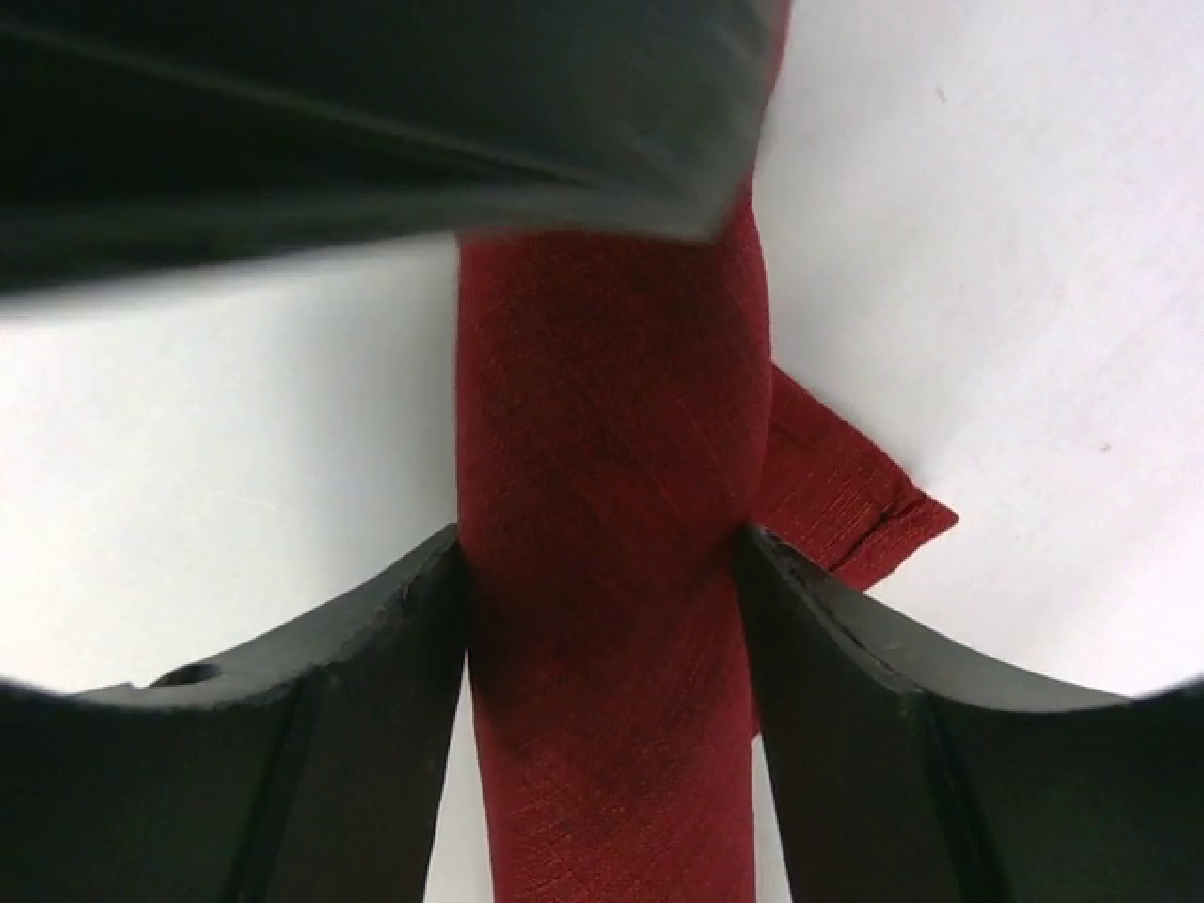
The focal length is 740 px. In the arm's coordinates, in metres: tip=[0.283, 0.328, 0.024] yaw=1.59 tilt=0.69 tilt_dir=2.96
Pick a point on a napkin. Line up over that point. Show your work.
Napkin: at (612, 640)
Where the gripper would land: (600, 535)
Error right in the picture ~ -0.001 m
Error up in the picture ~ -0.013 m
Picture right, in the arm's axes = (cos(yaw), sin(yaw)) = (cos(1.59), sin(1.59)) = (-0.019, 1.000)
Picture up, in the arm's axes = (-sin(yaw), cos(yaw)) = (-1.000, -0.019)
Move = error right * picture right + error up * picture up = -0.001 * (-0.019, 1.000) + (-0.013) * (-1.000, -0.019) = (0.013, -0.001) m
Target = tip + move = (0.283, 0.328) + (0.013, -0.001) = (0.296, 0.327) m
Length of the move = sqrt(0.013**2 + (-0.001)**2) = 0.013 m
Lined up already (within 0.02 m)? 0.013 < 0.02, so yes
